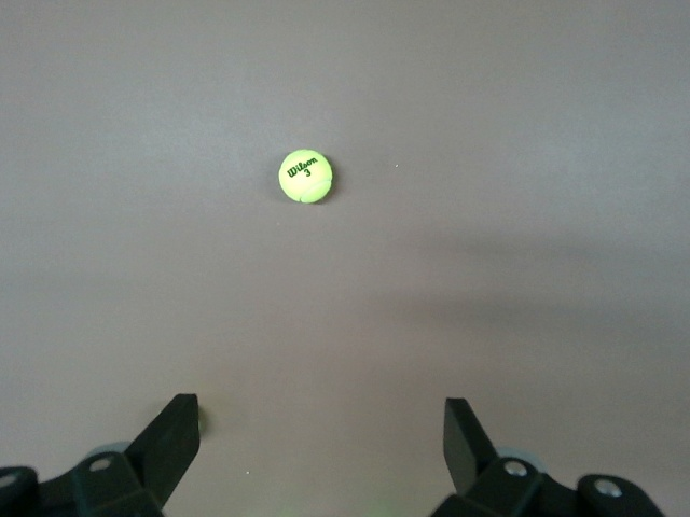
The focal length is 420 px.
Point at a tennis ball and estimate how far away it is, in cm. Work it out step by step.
Pixel: (305, 175)
Edge pixels: (278, 176), (331, 176)
Span in the image = 331 - 278 = 53 px
Physical span ≈ 6.7 cm
Depth = focal length × physical span / span in the image = 420 × 6.7 / 53 = 53.1 cm
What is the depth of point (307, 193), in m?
0.534
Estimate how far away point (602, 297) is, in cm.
59.6
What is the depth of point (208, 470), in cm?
66.5
